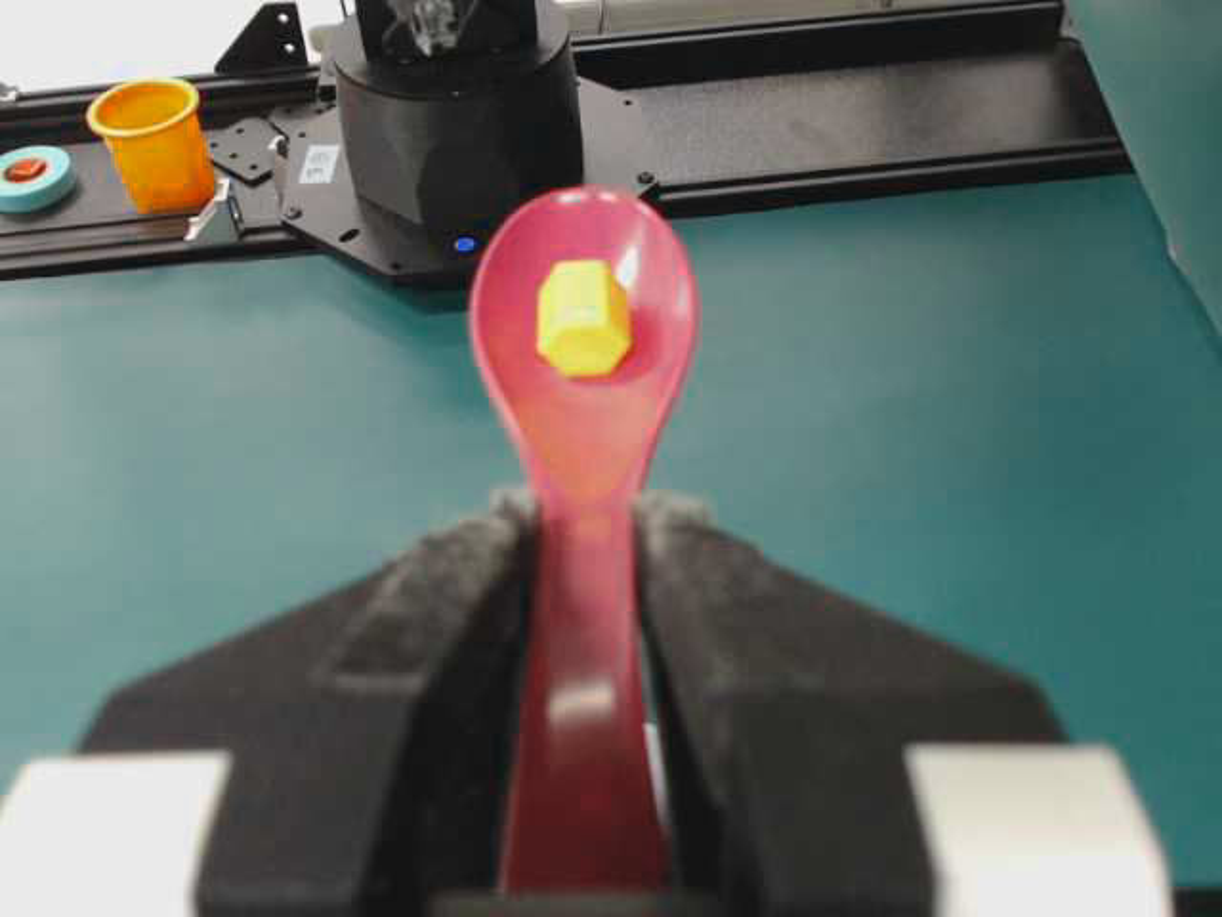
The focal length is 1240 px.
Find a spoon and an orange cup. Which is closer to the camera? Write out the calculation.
Spoon: at (577, 383), depth ≈ 17.3 cm
Orange cup: at (153, 136), depth ≈ 62.8 cm
Depths: 17.3 < 62.8
Answer: spoon
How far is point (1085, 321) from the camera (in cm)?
57.8
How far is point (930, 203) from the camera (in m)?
0.645
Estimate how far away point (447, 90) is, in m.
0.553
